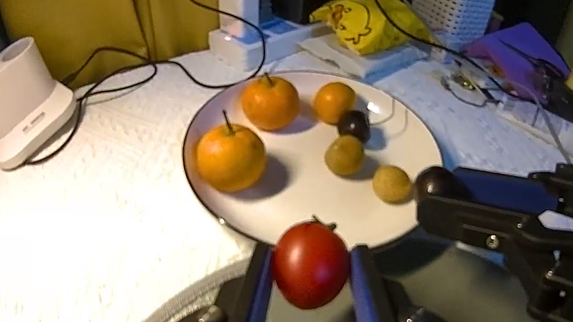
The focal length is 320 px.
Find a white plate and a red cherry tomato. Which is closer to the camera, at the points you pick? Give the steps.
White plate: pixel (298, 187), depth ≈ 21.6 cm
Red cherry tomato: pixel (309, 256), depth ≈ 10.9 cm
Depths: 10.9 < 21.6
Answer: red cherry tomato
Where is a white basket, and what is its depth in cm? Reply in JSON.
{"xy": [453, 6], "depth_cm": 36.7}
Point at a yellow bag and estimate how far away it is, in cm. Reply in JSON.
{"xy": [362, 27], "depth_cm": 31.8}
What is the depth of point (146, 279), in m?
0.161
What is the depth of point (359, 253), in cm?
11.3
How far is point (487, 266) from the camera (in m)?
0.188
